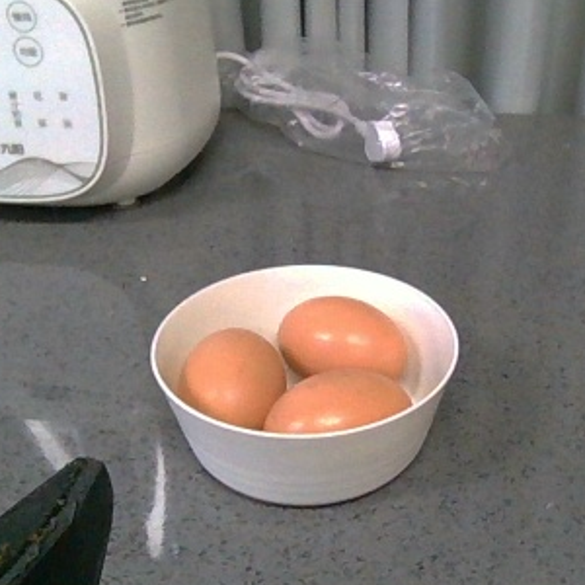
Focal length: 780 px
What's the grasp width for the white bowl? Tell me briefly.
Roughly 4.3 in.
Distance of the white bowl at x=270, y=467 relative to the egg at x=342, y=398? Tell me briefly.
Best guess: 1.4 in.
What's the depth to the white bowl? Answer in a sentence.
It's 10.5 in away.
